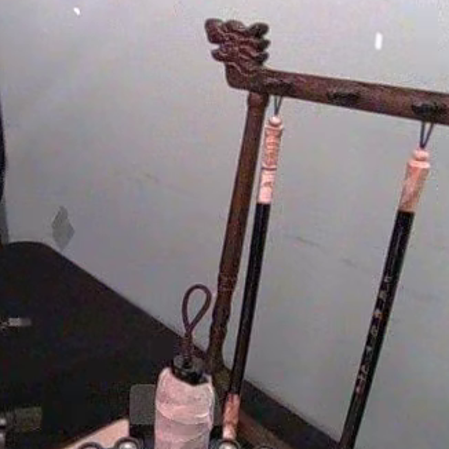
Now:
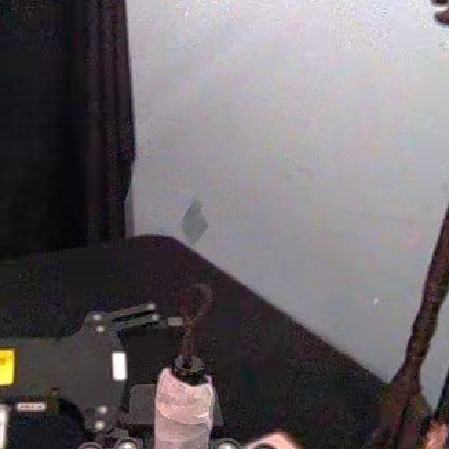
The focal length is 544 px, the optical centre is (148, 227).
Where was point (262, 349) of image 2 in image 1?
[119, 344]
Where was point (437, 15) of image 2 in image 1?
[213, 53]
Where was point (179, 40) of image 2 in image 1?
[41, 53]
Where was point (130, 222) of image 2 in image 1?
[4, 229]
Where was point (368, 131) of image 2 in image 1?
[201, 143]
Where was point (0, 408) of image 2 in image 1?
out of view
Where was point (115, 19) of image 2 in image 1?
out of view
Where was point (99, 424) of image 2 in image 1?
out of view
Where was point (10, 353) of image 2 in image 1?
out of view
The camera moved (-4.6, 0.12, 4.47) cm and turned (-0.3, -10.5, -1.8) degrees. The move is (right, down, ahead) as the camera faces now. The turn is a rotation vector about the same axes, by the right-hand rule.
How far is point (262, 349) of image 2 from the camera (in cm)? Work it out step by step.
Same point in image 1: (119, 344)
Lens distortion: small
With the camera's turn undone = (119, 344) rotated by (0.3, 10.5, 1.8) degrees = (215, 342)
Shift in x = 215 - 262 = -47 px
Pixels from centre = 215 - 148 = 67 px
Depth = (focal length × move right - pixels from centre × move ahead) / shift = (544 × (-4.6) - 67 × 4.47) / (-47) = (-2502.4 - 299.49) / (-47) = -2801.89 / (-47) = 59.6 cm
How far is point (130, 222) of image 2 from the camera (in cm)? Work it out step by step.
Same point in image 1: (4, 229)
Lens distortion: small
With the camera's turn undone = (4, 229) rotated by (0.3, 10.5, 1.8) degrees = (107, 223)
Shift in x = 107 - 130 = -23 px
Pixels from centre = 107 - 148 = -41 px
Depth = (focal length × move right - pixels from centre × move ahead) / shift = (544 × (-4.6) - (-41) × 4.47) / (-23) = (-2502.4 - (-183.27)) / (-23) = -2319.13 / (-23) = 100.8 cm
